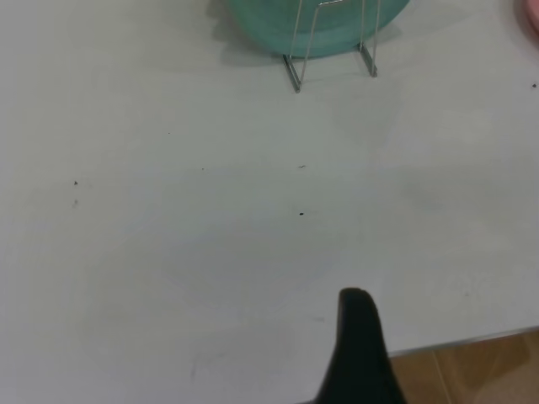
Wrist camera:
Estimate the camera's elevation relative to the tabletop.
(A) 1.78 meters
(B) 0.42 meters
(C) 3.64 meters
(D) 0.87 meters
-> (B) 0.42 meters
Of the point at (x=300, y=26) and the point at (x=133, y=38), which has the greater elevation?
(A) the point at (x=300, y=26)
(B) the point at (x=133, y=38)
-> (A) the point at (x=300, y=26)
